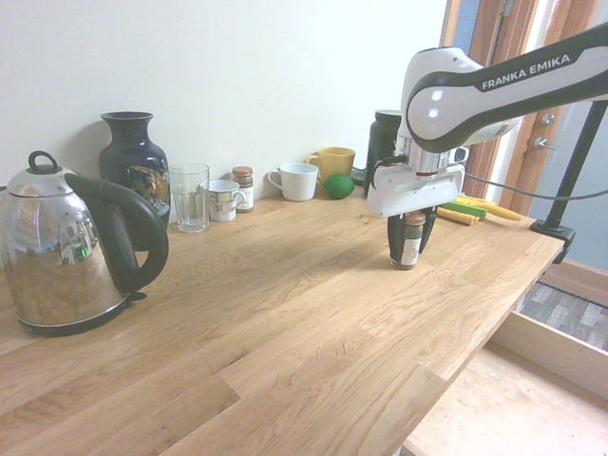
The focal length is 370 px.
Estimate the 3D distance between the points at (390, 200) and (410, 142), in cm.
9.7
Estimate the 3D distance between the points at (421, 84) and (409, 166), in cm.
16.0
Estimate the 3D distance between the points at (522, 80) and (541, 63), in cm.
2.2
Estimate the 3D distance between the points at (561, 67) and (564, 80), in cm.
1.2
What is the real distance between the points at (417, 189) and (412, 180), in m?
0.02
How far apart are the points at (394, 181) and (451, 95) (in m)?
0.18
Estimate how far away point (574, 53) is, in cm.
35.3
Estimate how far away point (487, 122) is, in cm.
42.4
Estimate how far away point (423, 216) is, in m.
0.70
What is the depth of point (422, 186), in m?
0.63
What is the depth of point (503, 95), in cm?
40.2
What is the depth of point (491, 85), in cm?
40.7
